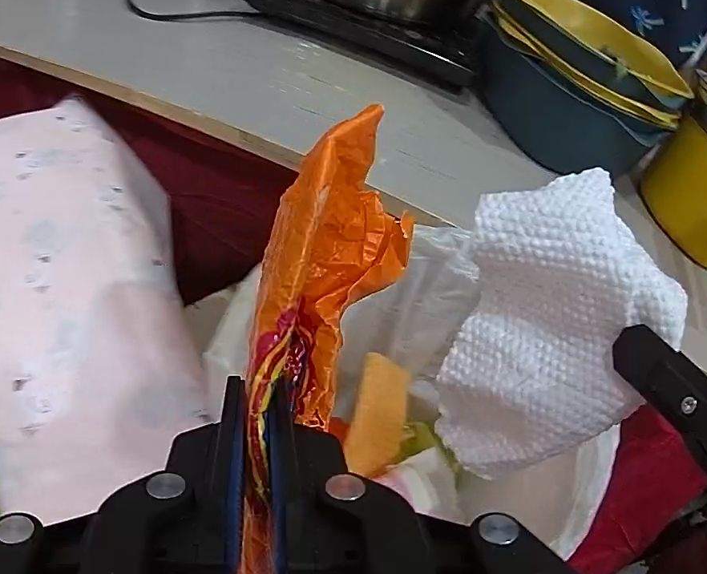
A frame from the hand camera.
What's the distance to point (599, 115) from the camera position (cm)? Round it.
38 cm.

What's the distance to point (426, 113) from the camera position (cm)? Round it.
46 cm.

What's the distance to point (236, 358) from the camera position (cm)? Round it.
25 cm.

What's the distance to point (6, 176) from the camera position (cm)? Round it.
30 cm.

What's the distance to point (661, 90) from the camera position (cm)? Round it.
36 cm.

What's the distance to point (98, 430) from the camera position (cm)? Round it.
22 cm.

